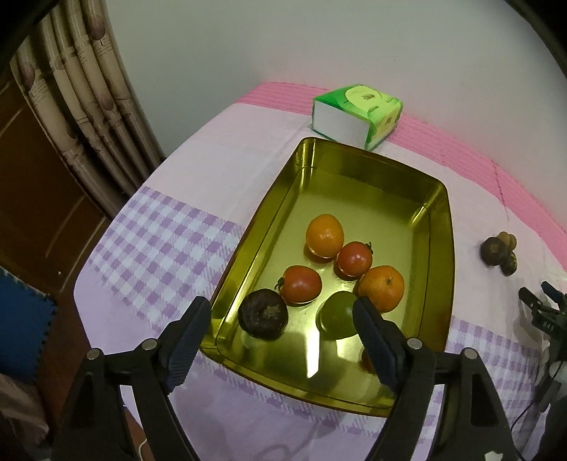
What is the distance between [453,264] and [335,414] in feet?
0.538

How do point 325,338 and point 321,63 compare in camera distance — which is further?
point 321,63

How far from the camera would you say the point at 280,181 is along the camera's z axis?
0.202 meters

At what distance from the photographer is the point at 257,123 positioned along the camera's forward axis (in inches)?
12.96

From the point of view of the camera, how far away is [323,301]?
188 millimetres

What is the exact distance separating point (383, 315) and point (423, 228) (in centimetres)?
11.9

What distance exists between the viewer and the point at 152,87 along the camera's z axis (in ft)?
1.888

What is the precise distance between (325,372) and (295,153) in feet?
0.692

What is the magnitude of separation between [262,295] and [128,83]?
103.8cm

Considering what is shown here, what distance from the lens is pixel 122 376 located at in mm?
52

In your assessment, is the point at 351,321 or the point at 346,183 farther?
the point at 346,183

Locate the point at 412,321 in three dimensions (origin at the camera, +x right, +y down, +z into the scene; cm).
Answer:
(12.5, 7.7, 17.3)

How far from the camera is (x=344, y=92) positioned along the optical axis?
0.265 metres

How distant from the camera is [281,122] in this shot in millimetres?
329

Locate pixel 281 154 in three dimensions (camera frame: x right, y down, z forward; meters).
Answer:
(-0.002, -0.119, 0.285)

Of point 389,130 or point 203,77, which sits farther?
point 203,77

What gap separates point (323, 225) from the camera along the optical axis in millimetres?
190

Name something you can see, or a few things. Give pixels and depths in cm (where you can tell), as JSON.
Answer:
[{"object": "lilac checked cloth", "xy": [160, 241], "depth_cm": 22.4}, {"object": "dark purple fruit", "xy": [263, 313], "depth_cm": 15.9}, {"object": "curtain", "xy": [82, 106]}, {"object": "green fruit", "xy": [338, 314], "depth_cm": 15.3}, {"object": "gold tin tray", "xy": [397, 177], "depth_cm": 22.3}, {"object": "green tissue pack", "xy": [358, 115], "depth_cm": 23.8}]
